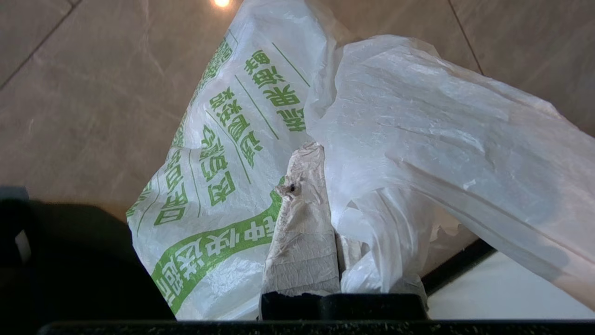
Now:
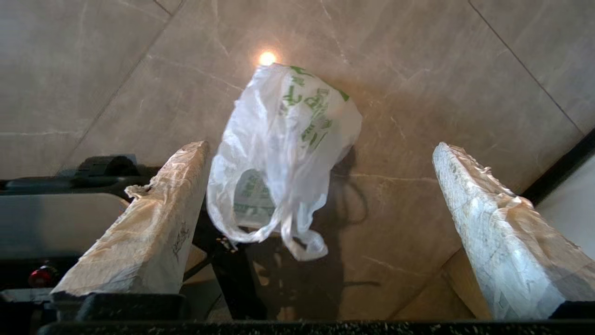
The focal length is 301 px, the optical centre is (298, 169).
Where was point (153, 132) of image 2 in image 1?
[52, 162]
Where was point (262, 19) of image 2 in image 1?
[214, 31]
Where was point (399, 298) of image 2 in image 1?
out of view
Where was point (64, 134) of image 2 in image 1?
out of view
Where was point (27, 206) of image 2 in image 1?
out of view
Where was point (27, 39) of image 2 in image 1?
out of view
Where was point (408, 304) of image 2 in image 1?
out of view
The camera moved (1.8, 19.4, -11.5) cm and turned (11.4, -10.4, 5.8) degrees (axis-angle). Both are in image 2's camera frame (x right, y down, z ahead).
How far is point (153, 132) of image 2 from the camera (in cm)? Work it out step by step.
In image 1: (52, 162)
Lens distortion: small
With the camera's turn undone = (52, 162) rotated by (-11.4, 10.4, -5.8) degrees = (131, 240)
Disparity in y = 240 - 132 = 108 px
Pixels from centre = 240 - 169 = 71 px
Depth = (focal length * move down - pixels from centre * move ahead) / disparity = (301 * 19.4 - 71 * (-11.5)) / 108 = (5839.4 - (-816.5)) / 108 = 6655.9 / 108 = 61.6 cm
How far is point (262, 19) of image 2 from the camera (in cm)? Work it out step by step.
In image 1: (214, 31)
Lens distortion: small
With the camera's turn undone = (214, 31) rotated by (-11.4, 10.4, -5.8) degrees = (265, 107)
Disparity in y = 107 - 19 = 88 px
Pixels from centre = 107 - 169 = -62 px
Depth = (focal length * move down - pixels from centre * move ahead) / disparity = (301 * 19.4 - (-62) * (-11.5)) / 88 = (5839.4 - 713) / 88 = 5126.4 / 88 = 58.3 cm
